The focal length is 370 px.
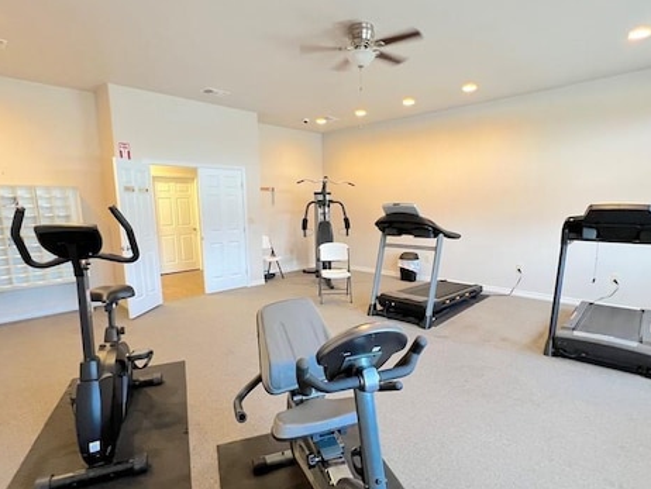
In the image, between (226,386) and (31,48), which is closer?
(226,386)

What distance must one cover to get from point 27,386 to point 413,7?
4243 mm

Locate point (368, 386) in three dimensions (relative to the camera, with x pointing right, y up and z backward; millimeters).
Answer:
(128, -421, -1069)

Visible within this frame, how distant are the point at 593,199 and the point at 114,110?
20.3 feet

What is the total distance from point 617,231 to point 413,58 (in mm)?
2550

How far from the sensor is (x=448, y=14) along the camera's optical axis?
3045mm

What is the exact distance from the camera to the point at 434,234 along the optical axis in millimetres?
4302

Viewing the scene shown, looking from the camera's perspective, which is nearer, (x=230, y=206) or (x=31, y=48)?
(x=31, y=48)

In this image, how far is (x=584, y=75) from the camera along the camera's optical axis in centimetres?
449

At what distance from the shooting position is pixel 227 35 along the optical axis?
342cm

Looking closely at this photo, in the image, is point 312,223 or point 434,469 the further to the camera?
point 312,223

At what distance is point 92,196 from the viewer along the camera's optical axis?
5.14m

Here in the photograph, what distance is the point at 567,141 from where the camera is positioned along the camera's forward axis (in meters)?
4.94

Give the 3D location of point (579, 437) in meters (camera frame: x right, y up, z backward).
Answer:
(1.56, -1.18, -2.17)

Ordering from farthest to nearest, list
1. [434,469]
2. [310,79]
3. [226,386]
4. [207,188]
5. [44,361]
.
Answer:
[207,188] > [310,79] > [44,361] > [226,386] > [434,469]

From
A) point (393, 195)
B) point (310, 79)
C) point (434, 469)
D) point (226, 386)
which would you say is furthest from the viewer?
point (393, 195)

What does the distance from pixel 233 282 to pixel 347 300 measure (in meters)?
2.10

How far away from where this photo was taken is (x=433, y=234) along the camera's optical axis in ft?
14.2

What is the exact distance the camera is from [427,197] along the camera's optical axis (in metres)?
6.51

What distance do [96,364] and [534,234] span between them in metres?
5.43

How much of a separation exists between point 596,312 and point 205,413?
4.05 metres

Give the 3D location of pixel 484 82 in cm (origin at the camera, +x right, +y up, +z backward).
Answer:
(200, 201, -474)

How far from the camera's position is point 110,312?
110 inches
